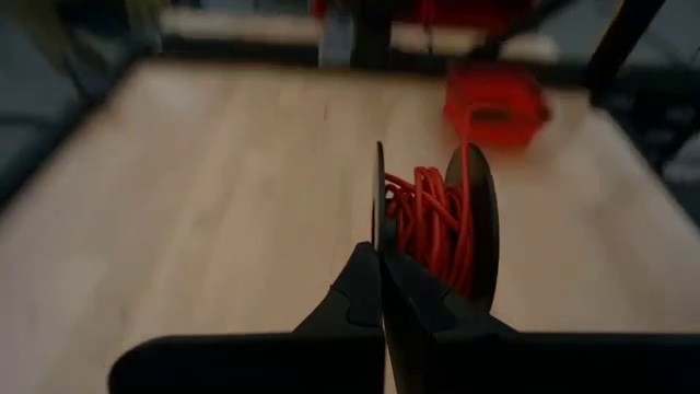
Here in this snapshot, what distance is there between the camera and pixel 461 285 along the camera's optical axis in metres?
0.114

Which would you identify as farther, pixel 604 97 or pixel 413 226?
pixel 604 97

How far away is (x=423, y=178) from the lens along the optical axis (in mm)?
130

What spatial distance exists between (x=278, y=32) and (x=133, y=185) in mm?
397

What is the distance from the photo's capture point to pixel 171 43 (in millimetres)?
565

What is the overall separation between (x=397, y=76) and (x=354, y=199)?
0.912 feet

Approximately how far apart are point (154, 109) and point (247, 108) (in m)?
0.124

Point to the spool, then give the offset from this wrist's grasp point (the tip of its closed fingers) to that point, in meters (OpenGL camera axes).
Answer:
[381, 219], offset (-0.001, 0.013, 0.003)

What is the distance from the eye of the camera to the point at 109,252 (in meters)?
0.328

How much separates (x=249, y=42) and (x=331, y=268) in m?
0.441

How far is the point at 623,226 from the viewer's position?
1.267 feet

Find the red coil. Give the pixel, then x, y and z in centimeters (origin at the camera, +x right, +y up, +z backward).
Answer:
[430,223], at (2.6, -0.8, -12.0)

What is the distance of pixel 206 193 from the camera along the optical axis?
383mm

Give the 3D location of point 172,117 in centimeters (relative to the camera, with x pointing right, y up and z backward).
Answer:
(-23.9, 11.0, -46.8)

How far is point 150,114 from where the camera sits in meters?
0.468

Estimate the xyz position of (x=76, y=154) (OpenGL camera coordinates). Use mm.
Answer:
(-324, 53, -411)

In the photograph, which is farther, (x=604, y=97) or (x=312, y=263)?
(x=604, y=97)

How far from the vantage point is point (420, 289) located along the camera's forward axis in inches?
2.95

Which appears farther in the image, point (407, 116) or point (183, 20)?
point (183, 20)
